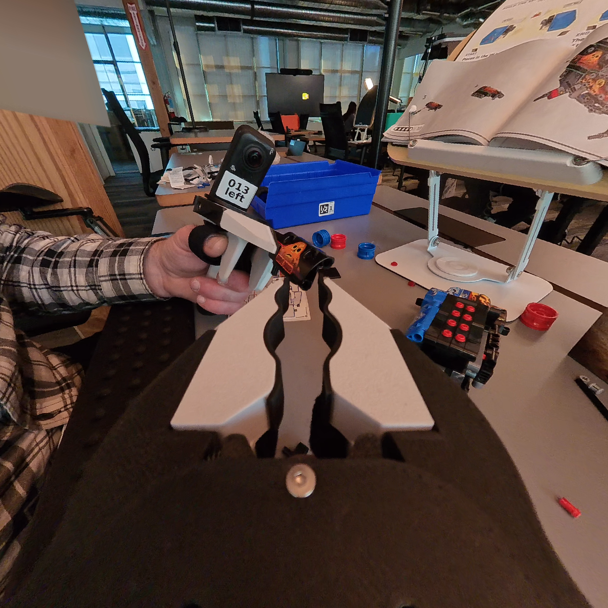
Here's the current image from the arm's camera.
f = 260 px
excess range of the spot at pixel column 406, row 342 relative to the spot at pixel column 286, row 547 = 4.7 cm
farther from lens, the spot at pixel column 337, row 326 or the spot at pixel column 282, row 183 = the spot at pixel column 282, row 183
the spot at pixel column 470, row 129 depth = 30.0 cm
